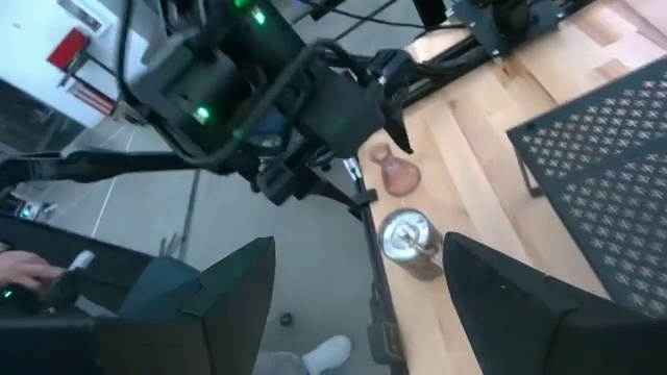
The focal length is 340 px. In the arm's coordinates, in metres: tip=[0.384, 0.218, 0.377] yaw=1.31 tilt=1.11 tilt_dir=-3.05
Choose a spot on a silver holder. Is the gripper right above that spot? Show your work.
Silver holder: pixel (406, 239)
Going straight down, the gripper lands: below the image
Offset right in the image ≈ -0.100 m
Offset up in the image ≈ 0.165 m
Image right, in the arm's axes = (cos(yaw), sin(yaw)) = (cos(1.31), sin(1.31)) = (0.258, 0.966)
Image up, in the arm's axes = (-sin(yaw), cos(yaw)) = (-0.966, 0.258)
Move = offset right × image right + offset up × image up = -0.100 × (0.258, 0.966) + 0.165 × (-0.966, 0.258) = (-0.185, -0.054) m
New position = tip + move = (0.384, 0.218) + (-0.185, -0.054) = (0.199, 0.164) m
Distance to move = √((-0.185)² + (-0.054)²) = 0.193 m
Lined up (within 0.02 m)? 0.193 ≥ 0.02, so no
